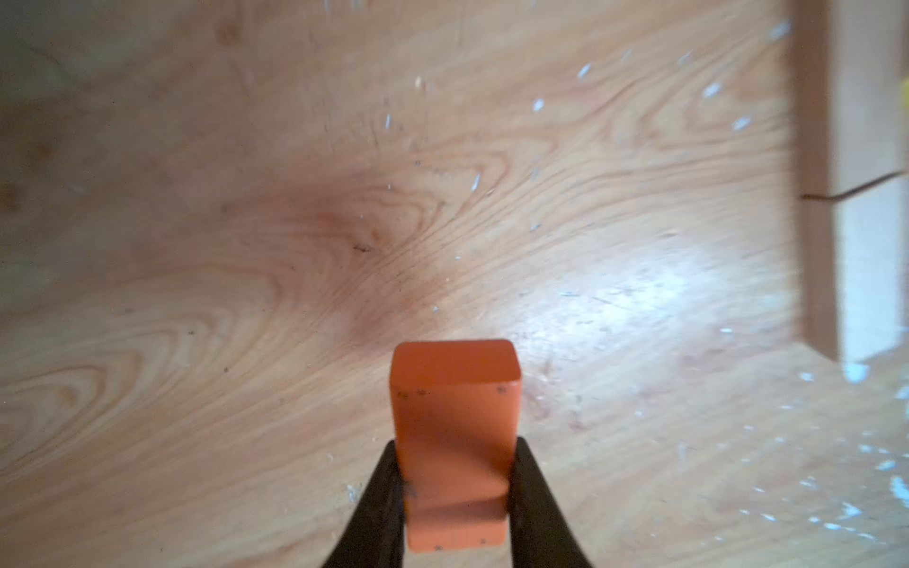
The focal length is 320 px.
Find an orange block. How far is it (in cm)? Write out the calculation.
Position in the image: (456, 381)
Opposite edges: (396, 448), (515, 442)
Apparent span = sqrt((515 - 396)^2 + (448 - 442)^2) = 119 px
Physical span ≈ 2.9 cm
Depth = focal length * physical span / apparent span = 320 * 2.9 / 119 = 7.8 cm
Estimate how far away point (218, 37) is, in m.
0.103
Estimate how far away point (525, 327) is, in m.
0.142
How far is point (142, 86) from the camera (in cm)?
10.5
